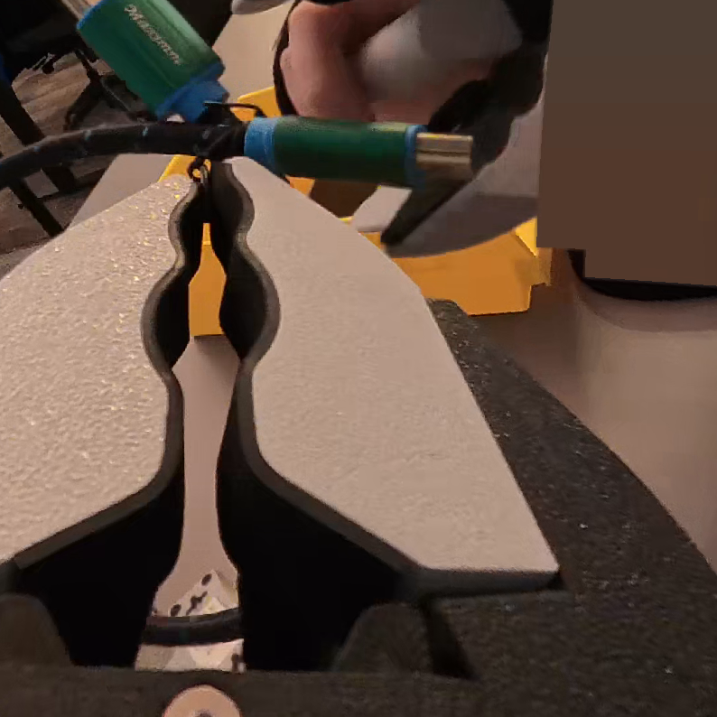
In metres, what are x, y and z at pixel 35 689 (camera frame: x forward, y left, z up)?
(0.053, 0.024, -0.023)

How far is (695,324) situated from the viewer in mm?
433

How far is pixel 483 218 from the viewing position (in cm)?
15.7

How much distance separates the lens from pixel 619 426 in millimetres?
410

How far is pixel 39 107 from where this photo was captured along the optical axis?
12.563 feet

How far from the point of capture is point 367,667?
0.063m

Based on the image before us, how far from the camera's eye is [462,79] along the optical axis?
21.6 cm

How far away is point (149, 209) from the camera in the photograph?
4.19 inches

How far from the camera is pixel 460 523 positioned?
0.246 feet

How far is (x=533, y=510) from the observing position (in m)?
0.077
